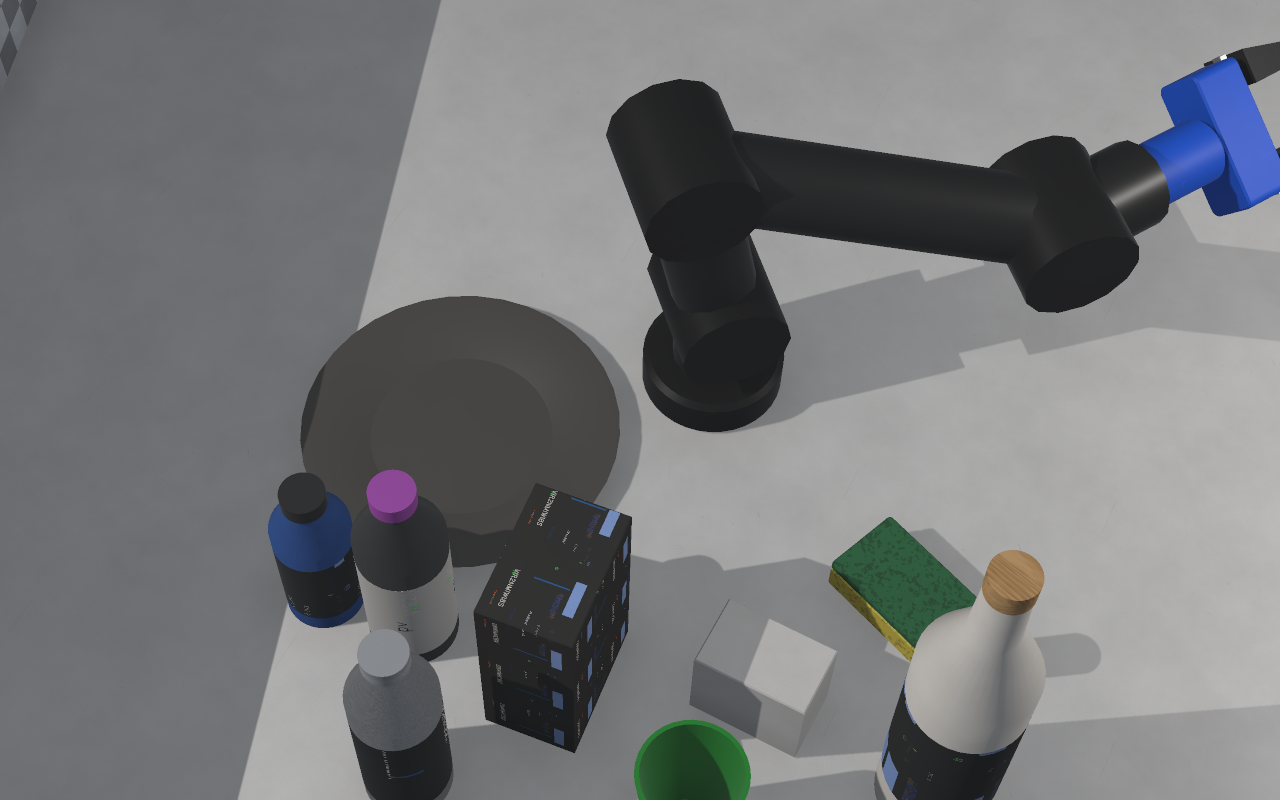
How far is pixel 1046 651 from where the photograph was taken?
134.4 centimetres

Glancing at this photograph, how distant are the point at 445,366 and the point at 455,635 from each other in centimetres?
21.8

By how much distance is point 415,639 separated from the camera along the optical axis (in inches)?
51.08

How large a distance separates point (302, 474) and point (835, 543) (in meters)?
0.380

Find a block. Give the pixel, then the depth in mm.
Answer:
[761,677], 1252 mm

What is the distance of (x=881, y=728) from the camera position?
1.312 metres

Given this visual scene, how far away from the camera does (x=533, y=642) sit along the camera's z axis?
1.176m

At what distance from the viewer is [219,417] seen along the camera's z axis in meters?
1.431

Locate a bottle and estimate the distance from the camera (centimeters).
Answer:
(315, 552), 125.9 centimeters

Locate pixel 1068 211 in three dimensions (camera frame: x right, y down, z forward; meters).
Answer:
(0.268, -0.118, 1.238)

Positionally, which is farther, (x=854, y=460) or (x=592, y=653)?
(x=854, y=460)

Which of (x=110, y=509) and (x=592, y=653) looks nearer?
(x=592, y=653)

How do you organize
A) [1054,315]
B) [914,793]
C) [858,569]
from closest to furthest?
[914,793] → [858,569] → [1054,315]

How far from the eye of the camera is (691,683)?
1.288m

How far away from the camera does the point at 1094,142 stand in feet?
5.203

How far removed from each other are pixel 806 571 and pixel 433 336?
1.073 ft

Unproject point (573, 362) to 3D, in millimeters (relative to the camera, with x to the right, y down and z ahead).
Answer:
(-49, -27, 1447)

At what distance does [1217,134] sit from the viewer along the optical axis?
4.282ft

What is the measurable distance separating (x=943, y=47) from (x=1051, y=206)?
1.409ft
